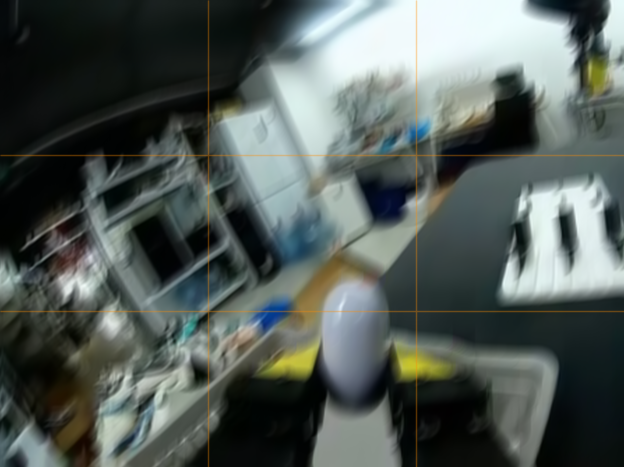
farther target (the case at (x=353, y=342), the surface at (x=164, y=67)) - the surface at (x=164, y=67)
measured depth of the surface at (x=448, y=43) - 2.5 m
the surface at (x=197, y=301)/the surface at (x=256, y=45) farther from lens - the surface at (x=256, y=45)
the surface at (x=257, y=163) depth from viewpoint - 3.4 m
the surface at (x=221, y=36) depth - 3.1 m
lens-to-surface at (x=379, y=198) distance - 3.1 m
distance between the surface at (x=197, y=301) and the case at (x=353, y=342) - 3.2 m
